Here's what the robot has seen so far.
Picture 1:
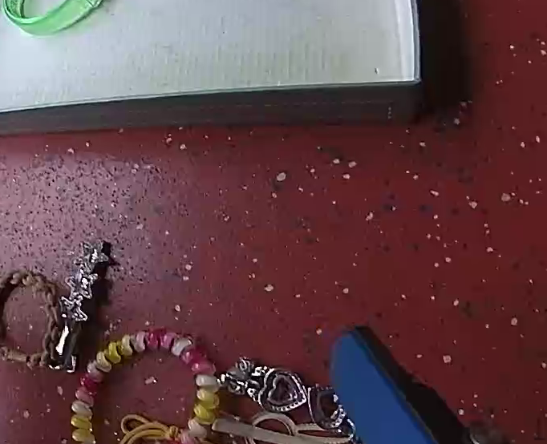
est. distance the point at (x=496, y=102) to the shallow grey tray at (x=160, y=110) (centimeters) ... 15.2
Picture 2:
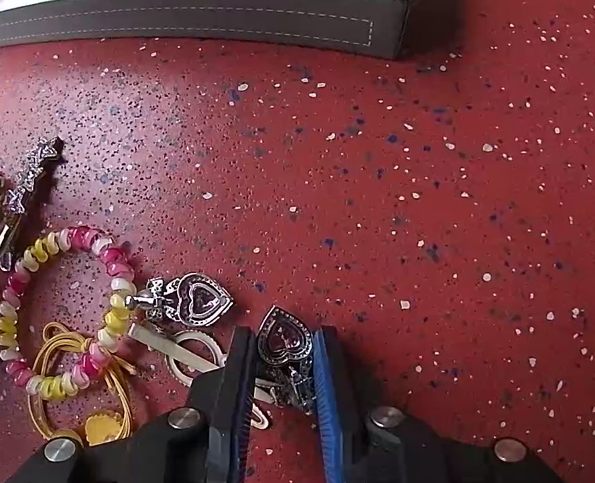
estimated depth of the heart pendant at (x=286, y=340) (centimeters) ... 13.0
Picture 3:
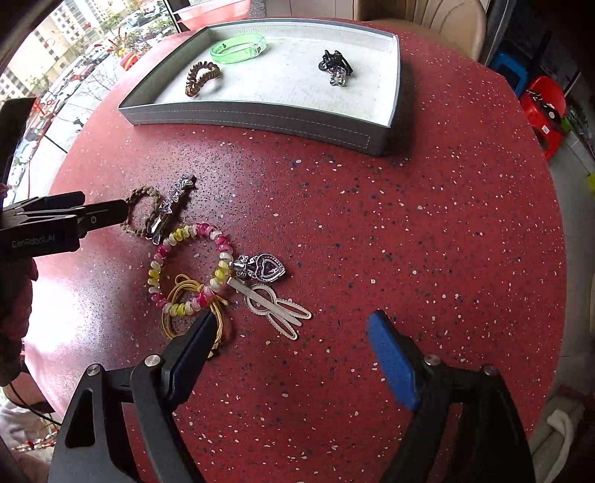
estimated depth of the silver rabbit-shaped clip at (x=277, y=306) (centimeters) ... 14.2
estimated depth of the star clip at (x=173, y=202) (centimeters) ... 15.9
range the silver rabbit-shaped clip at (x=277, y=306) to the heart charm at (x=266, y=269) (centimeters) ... 2.5
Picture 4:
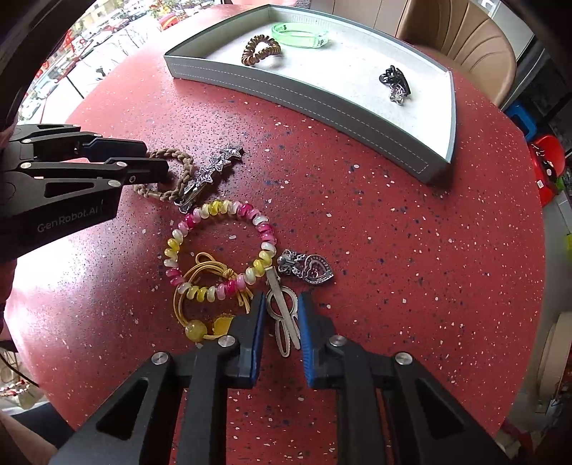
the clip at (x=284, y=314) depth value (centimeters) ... 12.6
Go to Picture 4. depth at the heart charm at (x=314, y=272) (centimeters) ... 13.0
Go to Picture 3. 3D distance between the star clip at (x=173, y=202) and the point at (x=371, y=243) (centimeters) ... 15.0
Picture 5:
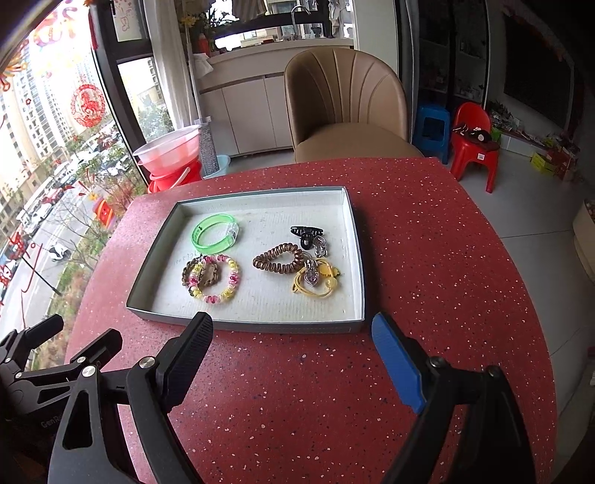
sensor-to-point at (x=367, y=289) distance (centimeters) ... 25.9
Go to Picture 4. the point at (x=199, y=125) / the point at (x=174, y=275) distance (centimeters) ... 12.7
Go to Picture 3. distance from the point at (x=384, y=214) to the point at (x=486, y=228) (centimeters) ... 10.2
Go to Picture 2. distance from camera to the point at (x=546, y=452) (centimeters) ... 11.6
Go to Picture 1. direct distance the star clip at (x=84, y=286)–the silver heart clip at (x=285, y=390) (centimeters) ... 10.0
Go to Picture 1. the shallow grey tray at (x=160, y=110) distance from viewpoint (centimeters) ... 20.7
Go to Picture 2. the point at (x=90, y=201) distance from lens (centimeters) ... 15.0
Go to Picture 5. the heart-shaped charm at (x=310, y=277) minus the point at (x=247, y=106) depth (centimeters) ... -104.6
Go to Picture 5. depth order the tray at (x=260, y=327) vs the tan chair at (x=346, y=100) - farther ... tan chair
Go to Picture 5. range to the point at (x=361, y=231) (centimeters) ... 31.7
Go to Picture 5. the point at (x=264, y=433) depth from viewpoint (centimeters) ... 17.0
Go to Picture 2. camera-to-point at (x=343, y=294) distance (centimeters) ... 13.5
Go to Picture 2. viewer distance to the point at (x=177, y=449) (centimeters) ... 6.9
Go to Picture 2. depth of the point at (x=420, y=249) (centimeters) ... 13.6
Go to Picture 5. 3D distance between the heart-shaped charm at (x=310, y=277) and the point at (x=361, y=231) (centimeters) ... 10.9
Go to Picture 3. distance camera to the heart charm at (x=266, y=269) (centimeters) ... 14.5
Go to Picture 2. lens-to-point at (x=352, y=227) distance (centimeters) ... 13.9
